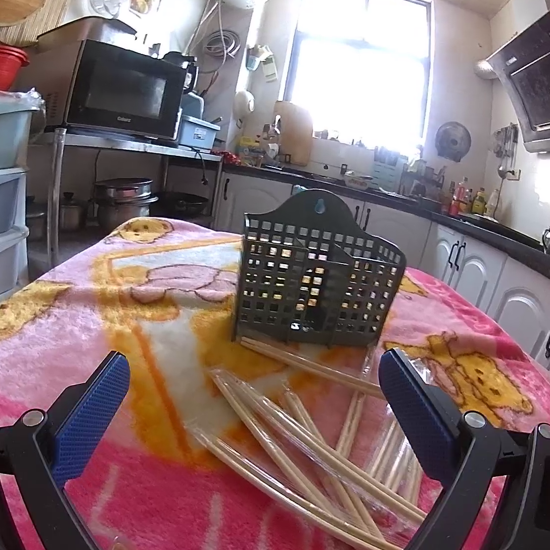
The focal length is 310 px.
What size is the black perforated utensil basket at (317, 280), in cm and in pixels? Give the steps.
Real span: about 17.6 cm
Opposite edges: (316, 343), (327, 191)
Span in the image = sqrt((327 - 316)^2 + (343 - 191)^2) = 152 px
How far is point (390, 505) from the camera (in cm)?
13.3
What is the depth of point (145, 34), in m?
1.145
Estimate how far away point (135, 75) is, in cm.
73.0
